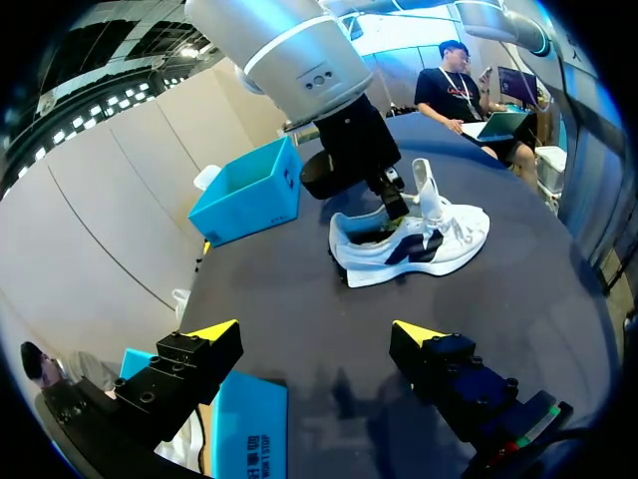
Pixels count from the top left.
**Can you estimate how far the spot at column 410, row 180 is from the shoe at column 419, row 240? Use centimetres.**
28.8 centimetres

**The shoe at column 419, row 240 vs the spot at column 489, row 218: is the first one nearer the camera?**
yes

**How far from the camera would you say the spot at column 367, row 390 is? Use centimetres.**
23.0 centimetres

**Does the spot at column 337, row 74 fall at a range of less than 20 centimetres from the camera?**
yes

